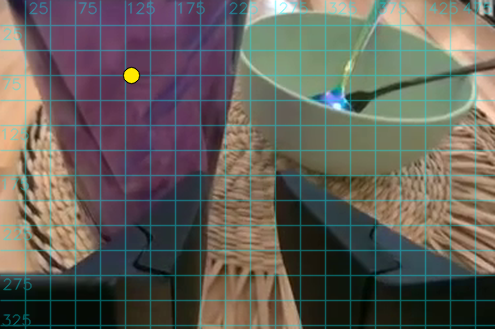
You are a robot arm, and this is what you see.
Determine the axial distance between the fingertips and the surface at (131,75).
3.8 cm
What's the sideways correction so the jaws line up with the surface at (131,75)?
Left 3.4 cm
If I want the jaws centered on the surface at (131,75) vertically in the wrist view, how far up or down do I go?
Up 2.1 cm
